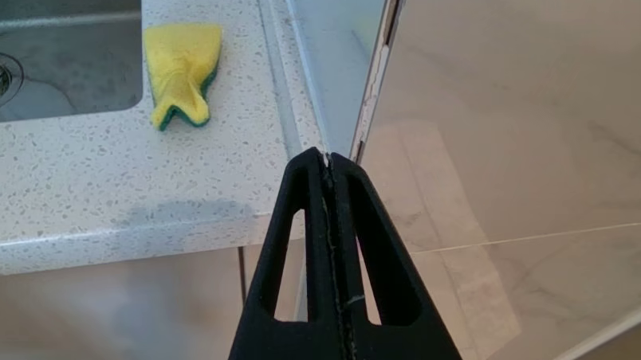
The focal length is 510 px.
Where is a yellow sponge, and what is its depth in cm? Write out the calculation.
Pixel: (180, 45)
Edges: (149, 76), (214, 76)
Apparent size = 214 - 149 = 65 px
Real size ~ 4.7 cm
Depth = focal length * real size / apparent size = 510 * 4.7 / 65 = 36.9 cm
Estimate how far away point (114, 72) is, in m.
0.69
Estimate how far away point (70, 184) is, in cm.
33.8
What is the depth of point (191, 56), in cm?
38.1
